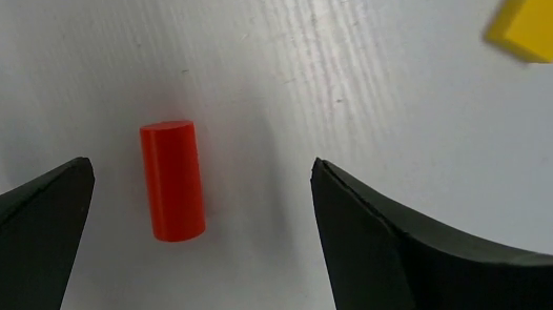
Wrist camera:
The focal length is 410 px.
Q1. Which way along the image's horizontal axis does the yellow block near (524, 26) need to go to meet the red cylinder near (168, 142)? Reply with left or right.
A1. left

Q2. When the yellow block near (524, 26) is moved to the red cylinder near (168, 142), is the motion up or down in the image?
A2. down

